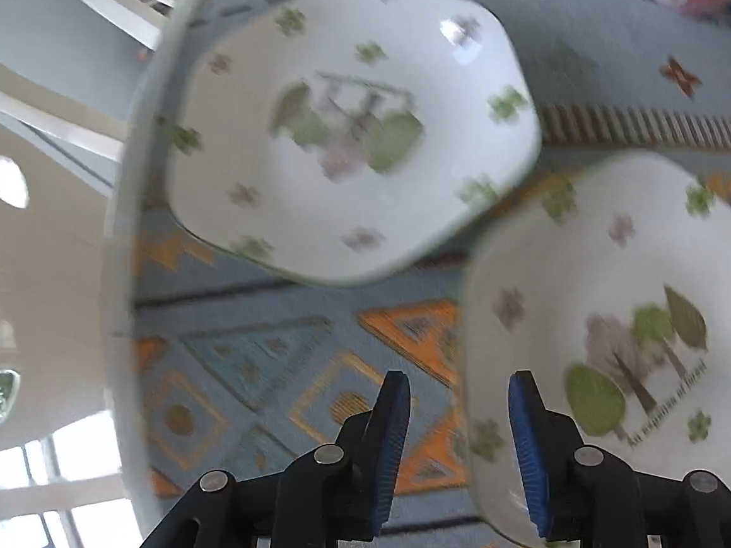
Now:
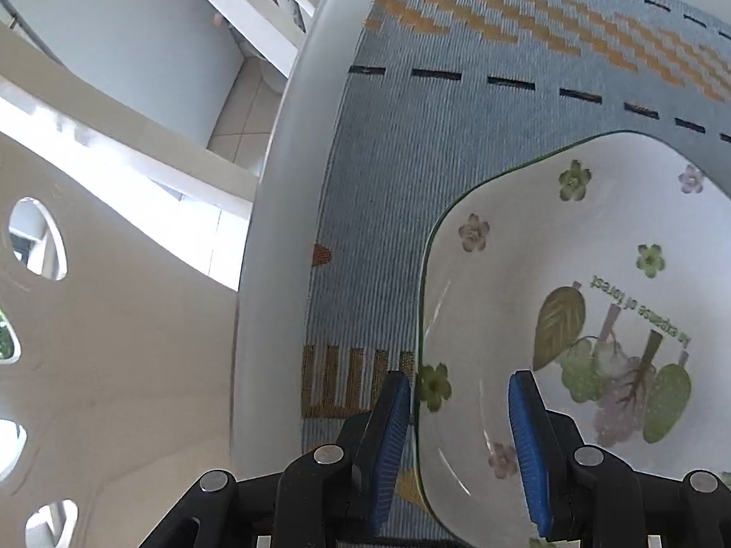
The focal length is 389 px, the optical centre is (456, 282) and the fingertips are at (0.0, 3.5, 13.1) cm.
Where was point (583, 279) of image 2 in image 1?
[307, 74]
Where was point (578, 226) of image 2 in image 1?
[304, 48]
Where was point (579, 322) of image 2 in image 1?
[304, 100]
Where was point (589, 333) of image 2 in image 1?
[312, 105]
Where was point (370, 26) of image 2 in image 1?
[202, 1]
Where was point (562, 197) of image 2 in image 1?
[286, 33]
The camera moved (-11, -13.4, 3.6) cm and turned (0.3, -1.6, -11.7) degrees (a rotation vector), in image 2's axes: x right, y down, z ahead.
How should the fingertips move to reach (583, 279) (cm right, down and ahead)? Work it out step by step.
Match in image 1: (307, 74)
Lens distortion: too large to triangulate
Depth ≈ 16.3 cm
Right of the camera ≈ 5.6 cm
Down from the camera ≈ -0.2 cm
Offset = (right, down, depth) − fingertips = (5.6, -0.2, 16.3) − (0.0, 3.5, 13.1) = (5.6, -3.7, 3.2) cm
If I closed now, would that point be between the fingertips? no
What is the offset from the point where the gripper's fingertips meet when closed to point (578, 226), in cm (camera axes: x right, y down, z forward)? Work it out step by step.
Match in image 1: (304, 48)
Lens distortion: too large to triangulate
Depth ≈ 16.1 cm
Right of the camera ≈ 5.3 cm
Down from the camera ≈ -2.5 cm
Offset = (right, down, depth) − fingertips = (5.3, -2.5, 16.1) − (0.0, 3.5, 13.1) = (5.3, -6.0, 3.0) cm
If I closed now, would that point be between the fingertips? no
